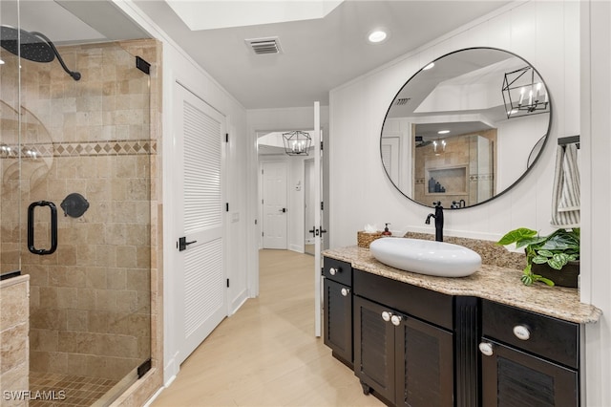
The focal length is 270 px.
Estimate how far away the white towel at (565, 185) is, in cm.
123.8
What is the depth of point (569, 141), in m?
1.231
